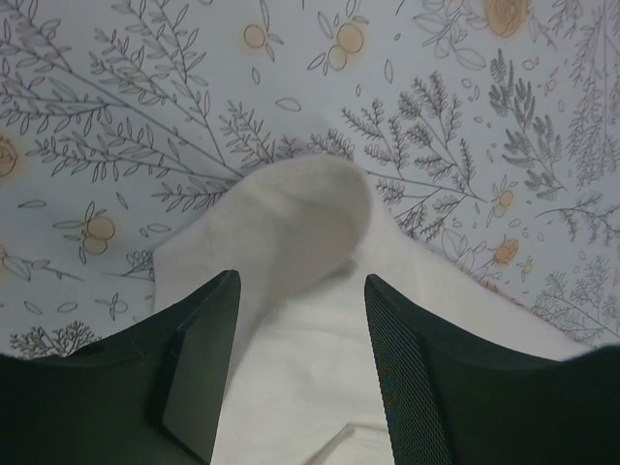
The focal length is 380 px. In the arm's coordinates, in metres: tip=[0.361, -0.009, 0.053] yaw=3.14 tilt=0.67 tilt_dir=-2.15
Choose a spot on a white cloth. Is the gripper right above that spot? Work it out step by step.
White cloth: pixel (304, 222)
Where the gripper would land: (272, 253)
Offset right in the picture ≈ 0.015 m
Offset up in the picture ≈ 0.014 m
Picture right, in the arm's axes = (cos(yaw), sin(yaw)) = (cos(3.14), sin(3.14)) = (-1.000, 0.002)
Picture up, in the arm's axes = (-sin(yaw), cos(yaw)) = (-0.002, -1.000)
Move = offset right * picture right + offset up * picture up = 0.015 * (-1.000, 0.002) + 0.014 * (-0.002, -1.000) = (-0.015, -0.014) m
Target = tip + move = (0.361, -0.009) + (-0.015, -0.014) = (0.346, -0.023) m
Length of the move = sqrt((-0.015)^2 + (-0.014)^2) = 0.021 m
Lined up (within 0.02 m)? 0.021 >= 0.02, so no
